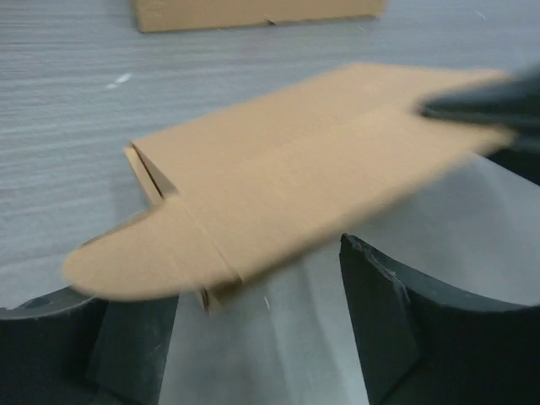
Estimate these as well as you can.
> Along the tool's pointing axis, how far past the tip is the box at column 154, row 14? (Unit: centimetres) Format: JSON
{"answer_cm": 23.5}
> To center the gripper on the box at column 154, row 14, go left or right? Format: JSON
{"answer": "left"}
